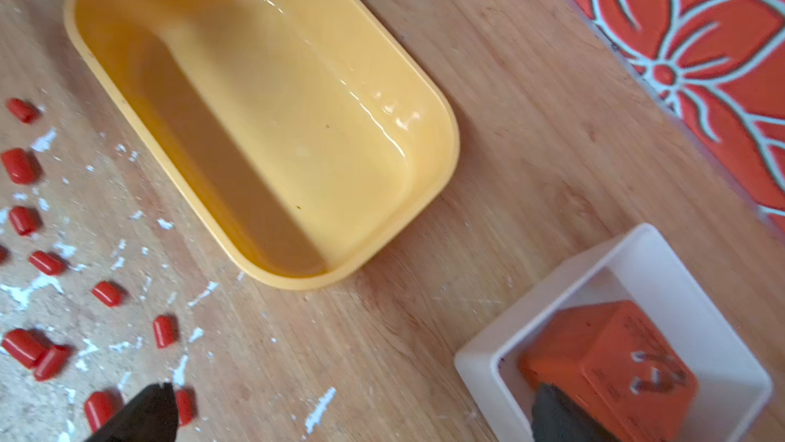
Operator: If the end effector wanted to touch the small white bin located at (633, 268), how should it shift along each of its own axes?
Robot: right 18.8cm / down 6.2cm / forward 14.4cm
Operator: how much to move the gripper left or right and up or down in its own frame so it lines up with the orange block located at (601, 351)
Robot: right 13.7cm / down 7.5cm
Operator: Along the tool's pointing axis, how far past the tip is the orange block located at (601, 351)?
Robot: 8.8cm
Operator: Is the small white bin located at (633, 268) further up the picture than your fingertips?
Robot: yes
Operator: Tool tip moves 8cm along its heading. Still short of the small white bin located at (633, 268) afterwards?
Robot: yes
